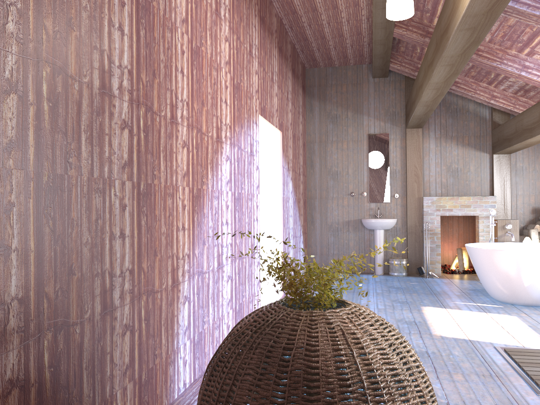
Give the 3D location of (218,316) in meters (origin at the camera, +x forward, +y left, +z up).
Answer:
(3.62, 0.40, -0.88)

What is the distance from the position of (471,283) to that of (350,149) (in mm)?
2943

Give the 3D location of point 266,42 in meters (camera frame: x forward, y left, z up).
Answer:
(5.33, 0.05, 1.82)

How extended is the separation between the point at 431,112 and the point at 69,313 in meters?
5.82

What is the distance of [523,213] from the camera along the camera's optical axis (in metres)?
7.62

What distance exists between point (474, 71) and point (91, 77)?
6.19 meters

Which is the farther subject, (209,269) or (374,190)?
(374,190)

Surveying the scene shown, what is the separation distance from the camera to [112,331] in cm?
216

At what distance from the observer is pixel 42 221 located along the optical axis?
1718 millimetres

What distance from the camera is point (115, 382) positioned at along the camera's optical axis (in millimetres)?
2182

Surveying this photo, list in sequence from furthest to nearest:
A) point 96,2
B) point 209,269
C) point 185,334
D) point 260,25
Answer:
point 260,25 → point 209,269 → point 185,334 → point 96,2

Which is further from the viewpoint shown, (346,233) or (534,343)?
(346,233)

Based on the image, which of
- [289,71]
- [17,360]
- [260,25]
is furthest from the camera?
[289,71]

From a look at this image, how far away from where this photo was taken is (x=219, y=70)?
3726mm

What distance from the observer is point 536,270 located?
512cm

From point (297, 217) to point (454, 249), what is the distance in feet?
11.7

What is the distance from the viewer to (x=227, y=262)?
387 centimetres

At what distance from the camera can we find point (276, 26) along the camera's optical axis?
5.89m

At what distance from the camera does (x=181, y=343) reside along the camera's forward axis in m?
2.93

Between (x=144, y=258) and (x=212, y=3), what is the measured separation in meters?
2.14

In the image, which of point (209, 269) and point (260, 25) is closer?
point (209, 269)

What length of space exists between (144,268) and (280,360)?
1127mm

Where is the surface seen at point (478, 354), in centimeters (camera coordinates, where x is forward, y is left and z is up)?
(362, -161, -117)
